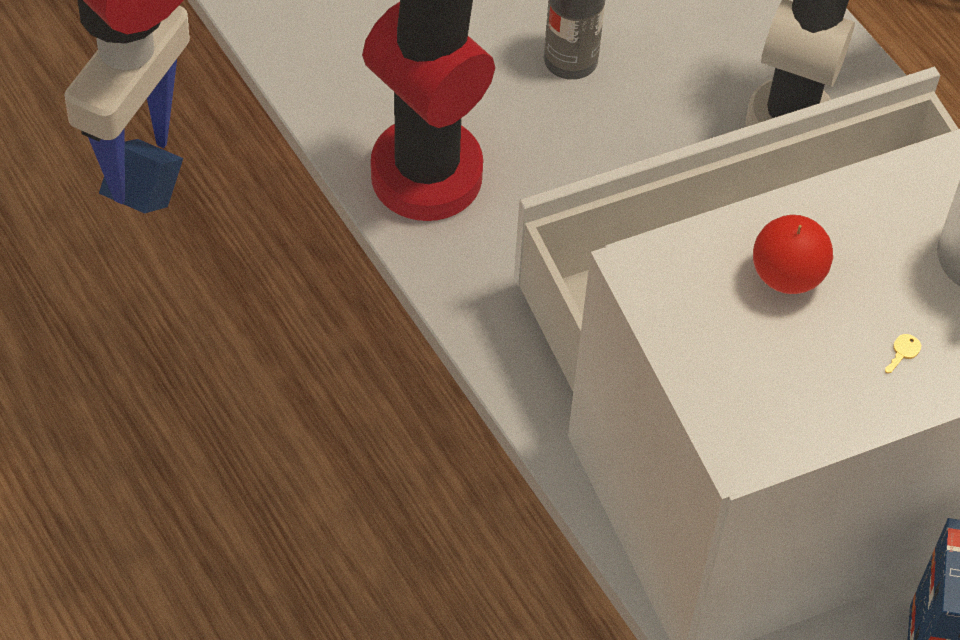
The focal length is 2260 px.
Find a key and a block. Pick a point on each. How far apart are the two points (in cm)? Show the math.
Key: at (904, 350), depth ≈ 189.5 cm
Block: at (147, 176), depth ≈ 196.8 cm
Offset in the image plane ≈ 66.3 cm
Depth offset = 196.8 - 189.5 = 7.3 cm
Distance = √(offset in the image plane² + depth offset²) = √(66.3² + 7.3²) = 66.7 cm
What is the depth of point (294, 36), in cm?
247.4
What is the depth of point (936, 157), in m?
2.011
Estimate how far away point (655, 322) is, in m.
1.907
